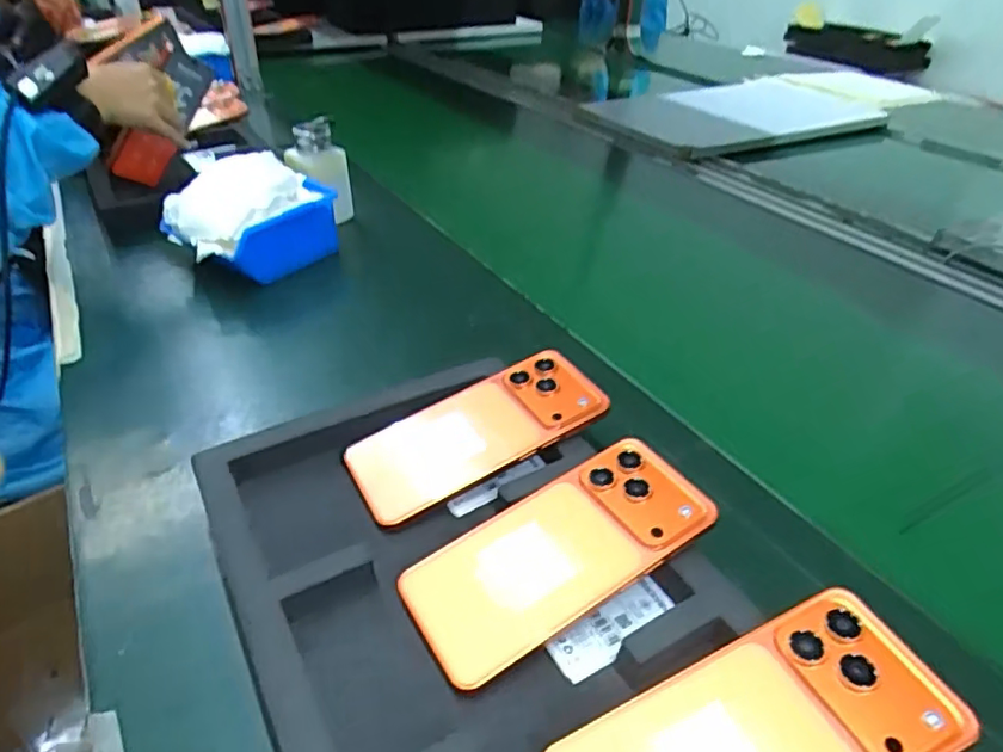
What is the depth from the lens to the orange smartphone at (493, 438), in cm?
43.8
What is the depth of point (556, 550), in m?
0.355
